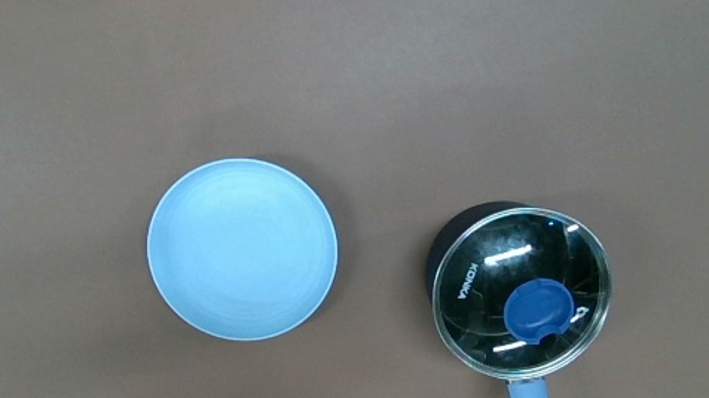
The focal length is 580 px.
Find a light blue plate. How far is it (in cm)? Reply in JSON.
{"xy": [241, 235], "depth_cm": 62.3}
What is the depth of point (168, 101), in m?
0.596
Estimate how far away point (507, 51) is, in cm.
57.7
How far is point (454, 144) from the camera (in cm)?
60.0
